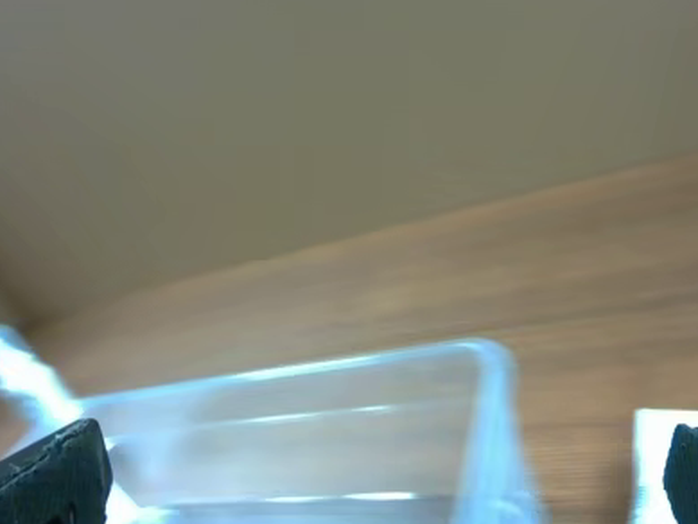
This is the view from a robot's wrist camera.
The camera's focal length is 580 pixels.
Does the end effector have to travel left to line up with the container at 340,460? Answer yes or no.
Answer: yes
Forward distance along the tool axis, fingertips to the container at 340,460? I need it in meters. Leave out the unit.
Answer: 0.199
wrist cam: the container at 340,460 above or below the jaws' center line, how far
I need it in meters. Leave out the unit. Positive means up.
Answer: -0.205
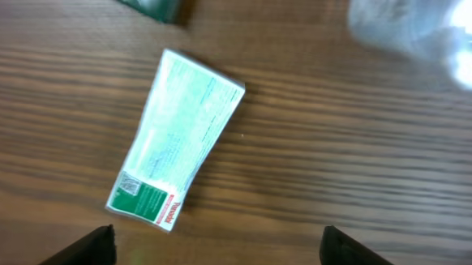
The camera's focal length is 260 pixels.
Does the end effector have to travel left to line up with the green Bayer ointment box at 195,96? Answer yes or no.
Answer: yes
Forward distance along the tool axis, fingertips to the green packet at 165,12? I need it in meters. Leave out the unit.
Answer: 0.089
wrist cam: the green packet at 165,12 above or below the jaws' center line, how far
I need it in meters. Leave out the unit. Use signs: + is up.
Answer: 0.075
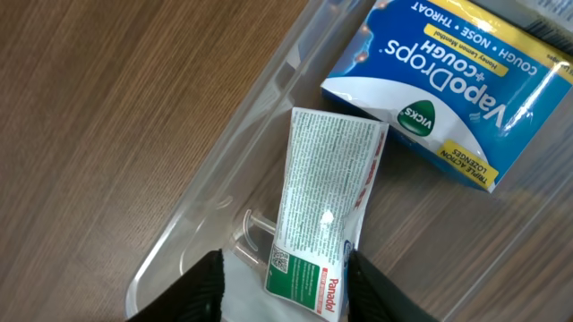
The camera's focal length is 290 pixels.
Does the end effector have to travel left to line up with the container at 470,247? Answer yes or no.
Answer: no
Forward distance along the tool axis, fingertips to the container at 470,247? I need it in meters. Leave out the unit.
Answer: 0.078
